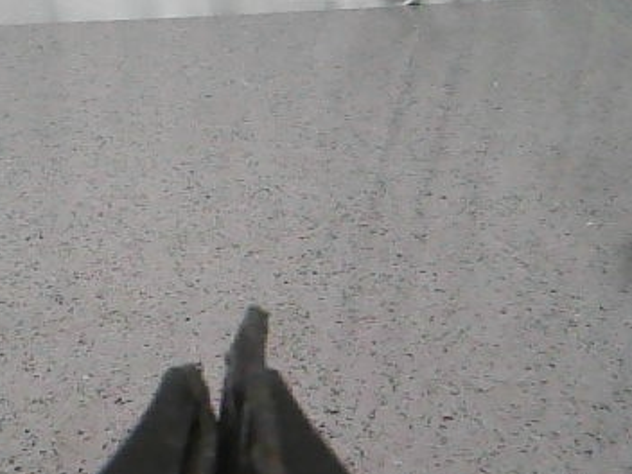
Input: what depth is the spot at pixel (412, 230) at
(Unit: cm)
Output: ~50.0 cm.
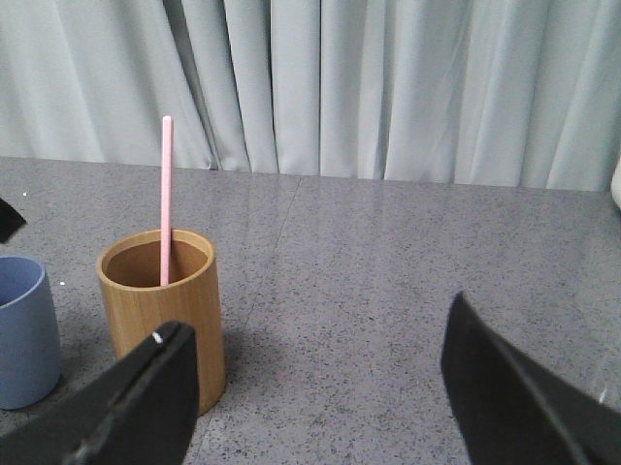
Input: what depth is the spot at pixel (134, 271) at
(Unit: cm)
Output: ~37.3 cm.
